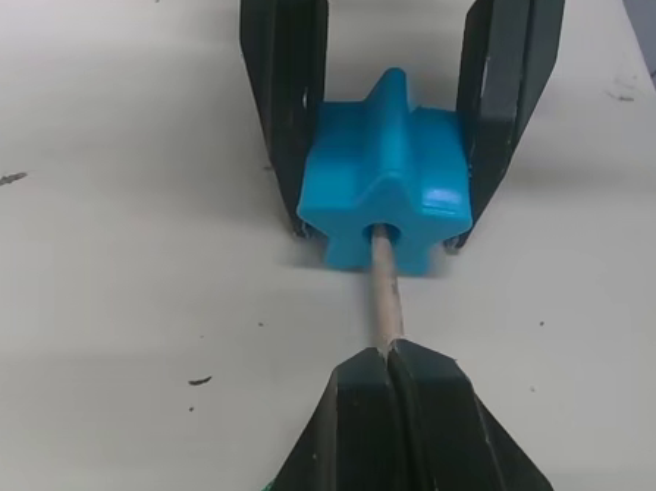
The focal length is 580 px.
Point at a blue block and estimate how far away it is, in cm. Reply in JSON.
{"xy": [383, 170], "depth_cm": 10.7}
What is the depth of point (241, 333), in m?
0.12
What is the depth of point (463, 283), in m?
0.13
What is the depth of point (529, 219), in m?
0.14
